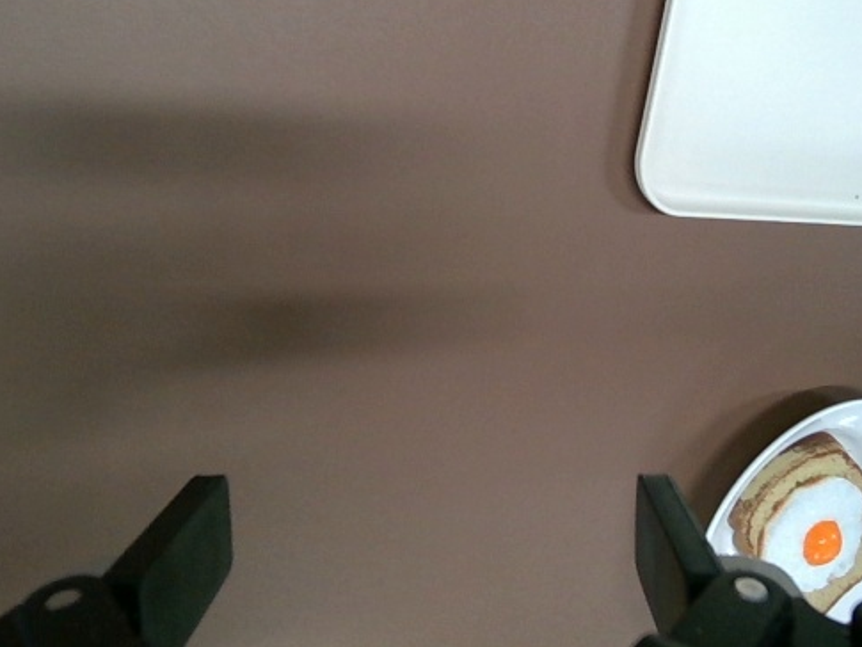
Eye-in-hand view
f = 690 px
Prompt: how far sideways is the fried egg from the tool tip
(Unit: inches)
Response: right by 9.9 inches

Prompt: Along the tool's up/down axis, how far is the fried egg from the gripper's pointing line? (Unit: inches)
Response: down by 7.2 inches

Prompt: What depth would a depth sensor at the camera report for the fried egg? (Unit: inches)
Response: 19.2 inches

